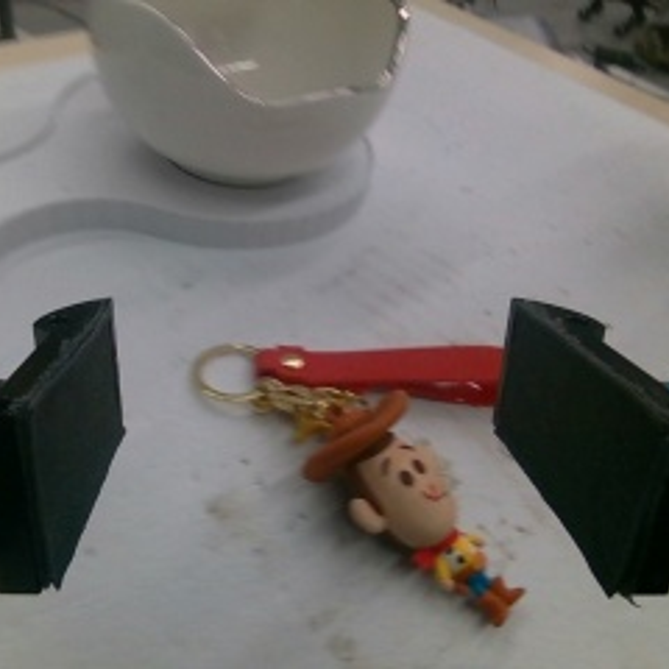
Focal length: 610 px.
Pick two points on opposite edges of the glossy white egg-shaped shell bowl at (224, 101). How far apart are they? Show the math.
Actual span ~ 11.8 cm
Edges: (107, 93), (388, 93)
Span in pixels = 388 - 107 = 281 px
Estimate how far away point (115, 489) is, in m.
0.184
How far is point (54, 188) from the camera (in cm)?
26.1
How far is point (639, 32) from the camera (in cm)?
262.4
